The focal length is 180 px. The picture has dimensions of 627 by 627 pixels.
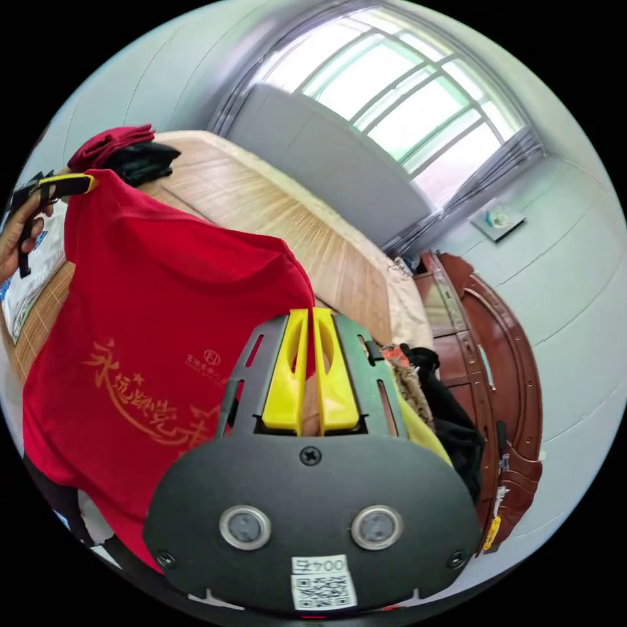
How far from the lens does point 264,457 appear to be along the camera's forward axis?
0.05 meters

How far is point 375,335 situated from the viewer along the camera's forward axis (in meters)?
0.74

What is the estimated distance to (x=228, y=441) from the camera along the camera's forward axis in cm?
5.0

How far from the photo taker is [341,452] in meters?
0.05

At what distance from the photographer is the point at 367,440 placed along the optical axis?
50mm

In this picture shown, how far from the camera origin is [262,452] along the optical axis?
0.157ft

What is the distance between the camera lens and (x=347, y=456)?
1.84 inches
